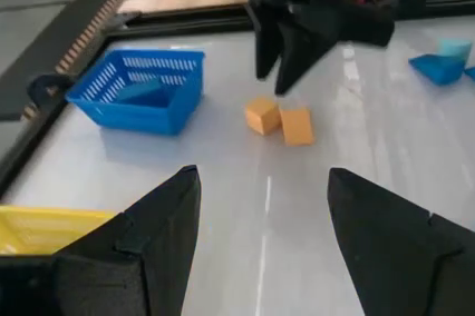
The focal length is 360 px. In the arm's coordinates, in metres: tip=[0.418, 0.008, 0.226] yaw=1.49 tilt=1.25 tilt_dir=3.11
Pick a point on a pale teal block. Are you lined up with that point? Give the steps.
Pale teal block: at (454, 48)
Where the gripper would land if lowered vertically: below the picture
Error right in the picture ≈ 0.238 m
Error up in the picture ≈ 0.326 m
Picture right, in the arm's axes = (cos(yaw), sin(yaw)) = (cos(1.49), sin(1.49)) = (0.081, 0.997)
Picture up, in the arm's axes = (-sin(yaw), cos(yaw)) = (-0.997, 0.081)
Move = error right × picture right + error up × picture up = 0.238 × (0.081, 0.997) + 0.326 × (-0.997, 0.081) = (-0.306, 0.264) m
Target = tip + move = (0.418, 0.008) + (-0.306, 0.264) = (0.112, 0.272) m
Length of the move = √((-0.306)² + 0.264²) = 0.404 m
Lined up (within 0.02 m)? 0.404 ≥ 0.02, so no
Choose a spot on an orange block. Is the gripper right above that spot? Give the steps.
Orange block: at (263, 117)
Where the gripper would land if lowered vertically: below the picture
Error right in the picture ≈ -0.004 m
Error up in the picture ≈ 0.247 m
Picture right, in the arm's axes = (cos(yaw), sin(yaw)) = (cos(1.49), sin(1.49)) = (0.081, 0.997)
Picture up, in the arm's axes = (-sin(yaw), cos(yaw)) = (-0.997, 0.081)
Move = error right × picture right + error up × picture up = -0.004 × (0.081, 0.997) + 0.247 × (-0.997, 0.081) = (-0.247, 0.016) m
Target = tip + move = (0.418, 0.008) + (-0.247, 0.016) = (0.171, 0.024) m
Length of the move = √((-0.247)² + 0.016²) = 0.248 m
Lined up (within 0.02 m)? 0.248 ≥ 0.02, so no
